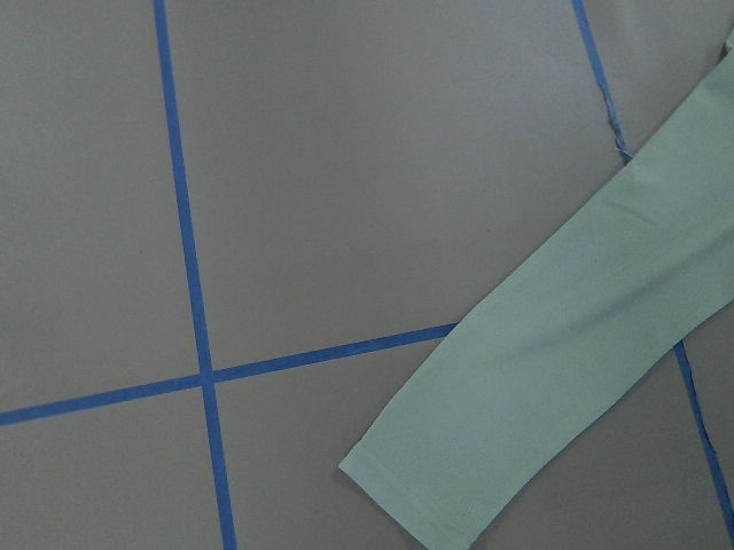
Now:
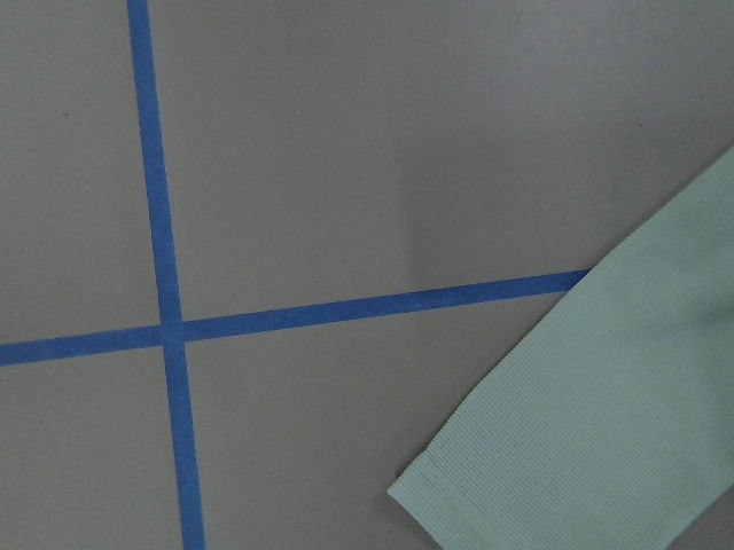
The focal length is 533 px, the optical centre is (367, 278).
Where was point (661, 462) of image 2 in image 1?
[511, 440]
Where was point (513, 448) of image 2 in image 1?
[416, 436]
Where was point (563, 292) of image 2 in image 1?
[442, 338]
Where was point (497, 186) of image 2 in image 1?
[397, 275]
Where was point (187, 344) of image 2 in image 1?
[216, 384]
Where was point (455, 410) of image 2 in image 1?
[379, 414]
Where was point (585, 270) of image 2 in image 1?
[455, 323]
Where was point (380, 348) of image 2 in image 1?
[331, 379]
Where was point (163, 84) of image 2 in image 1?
[195, 230]
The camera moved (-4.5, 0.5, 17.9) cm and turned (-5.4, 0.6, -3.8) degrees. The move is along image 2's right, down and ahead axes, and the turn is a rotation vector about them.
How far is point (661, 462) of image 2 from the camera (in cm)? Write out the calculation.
In image 1: (511, 440)
Lens distortion: small
Corrected for the turn = (511, 440) rotated by (5.4, -0.6, 3.8) degrees = (493, 395)
Disparity in x = 493 - 661 = -168 px
Pixels from centre = 493 - 367 = 126 px
Depth = (focal length * move right - pixels from centre * move ahead) / disparity = (533 * (-4.5) - 126 * 17.9) / (-168) = (-2398.5 - 2255.4) / (-168) = -4653.9 / (-168) = 27.7 cm
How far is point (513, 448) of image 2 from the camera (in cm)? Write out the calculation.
In image 1: (416, 436)
Lens distortion: small
Corrected for the turn = (416, 436) rotated by (5.4, -0.6, 3.8) degrees = (401, 385)
Disparity in x = 401 - 513 = -112 px
Pixels from centre = 401 - 367 = 34 px
Depth = (focal length * move right - pixels from centre * move ahead) / disparity = (533 * (-4.5) - 34 * 17.9) / (-112) = (-2398.5 - 608.6) / (-112) = -3007.1 / (-112) = 26.8 cm
